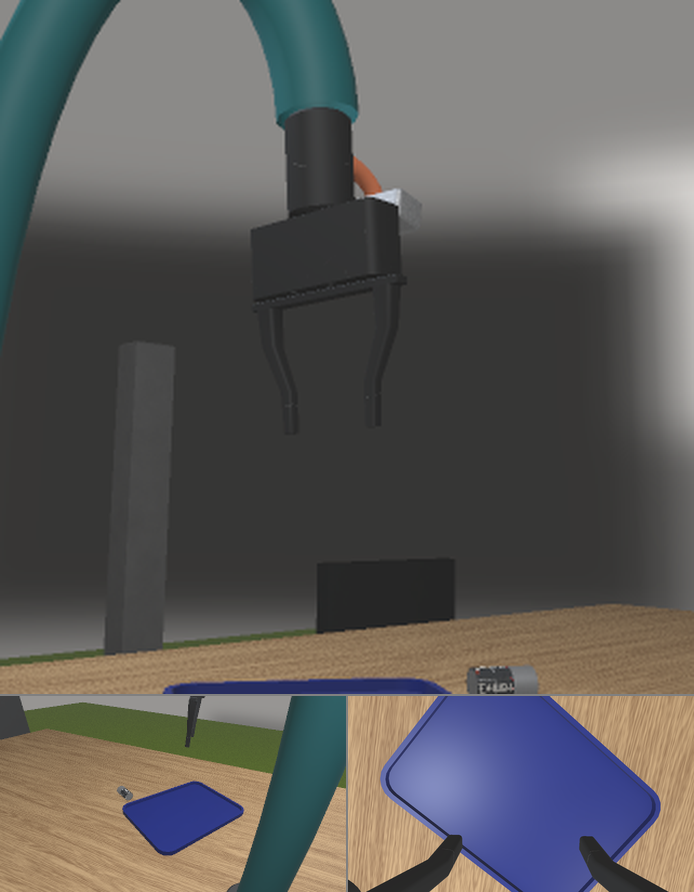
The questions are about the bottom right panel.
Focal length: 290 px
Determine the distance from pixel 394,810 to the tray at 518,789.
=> About 0.16 m, straight-line.
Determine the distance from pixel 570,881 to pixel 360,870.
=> About 0.27 m, straight-line.
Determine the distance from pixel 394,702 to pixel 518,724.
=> About 0.15 m, straight-line.
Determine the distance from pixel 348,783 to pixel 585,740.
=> About 0.29 m, straight-line.
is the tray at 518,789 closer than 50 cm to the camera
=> Yes
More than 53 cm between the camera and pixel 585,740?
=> No
